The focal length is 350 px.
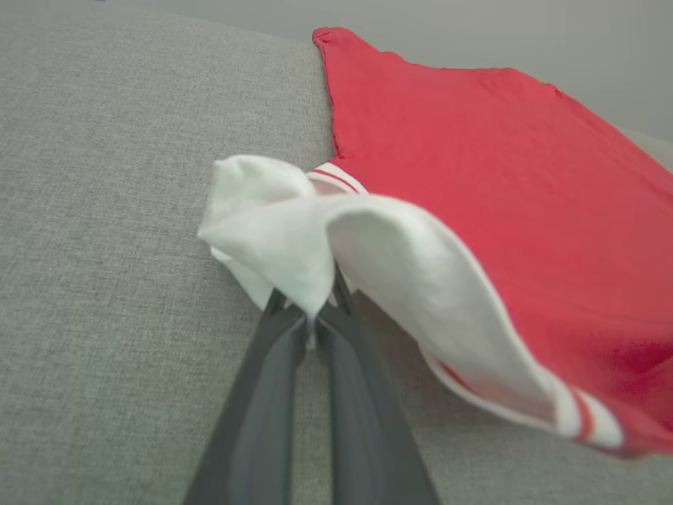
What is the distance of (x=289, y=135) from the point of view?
0.671 ft

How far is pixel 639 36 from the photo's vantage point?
21.55 inches

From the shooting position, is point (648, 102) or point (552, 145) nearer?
point (552, 145)

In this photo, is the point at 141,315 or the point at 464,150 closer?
the point at 141,315

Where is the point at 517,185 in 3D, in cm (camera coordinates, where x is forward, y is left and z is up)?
(23.4, -11.6, 4.4)

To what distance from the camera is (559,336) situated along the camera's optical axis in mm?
165

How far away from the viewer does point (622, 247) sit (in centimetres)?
22.4

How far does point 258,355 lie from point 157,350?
0.071 m

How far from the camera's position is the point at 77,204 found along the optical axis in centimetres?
13.7

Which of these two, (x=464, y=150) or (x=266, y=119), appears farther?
(x=464, y=150)

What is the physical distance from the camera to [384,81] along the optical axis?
0.918ft

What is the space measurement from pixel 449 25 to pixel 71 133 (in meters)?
0.563

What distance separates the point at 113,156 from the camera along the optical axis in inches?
6.23

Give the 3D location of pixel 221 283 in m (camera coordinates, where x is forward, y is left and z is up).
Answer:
(0.136, 0.047, -0.013)

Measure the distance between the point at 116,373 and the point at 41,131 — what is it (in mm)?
138

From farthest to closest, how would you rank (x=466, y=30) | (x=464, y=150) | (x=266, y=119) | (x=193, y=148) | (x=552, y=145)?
(x=466, y=30) → (x=552, y=145) → (x=464, y=150) → (x=266, y=119) → (x=193, y=148)

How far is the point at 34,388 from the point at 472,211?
214 millimetres

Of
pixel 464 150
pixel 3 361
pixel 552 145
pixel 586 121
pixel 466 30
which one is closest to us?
pixel 3 361

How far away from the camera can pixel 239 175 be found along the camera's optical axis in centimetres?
8.2

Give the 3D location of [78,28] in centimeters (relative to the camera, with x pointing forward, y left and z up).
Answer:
(23.1, 19.8, 17.3)

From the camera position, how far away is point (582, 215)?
233 millimetres

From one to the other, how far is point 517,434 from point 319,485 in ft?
0.265

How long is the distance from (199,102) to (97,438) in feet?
0.606
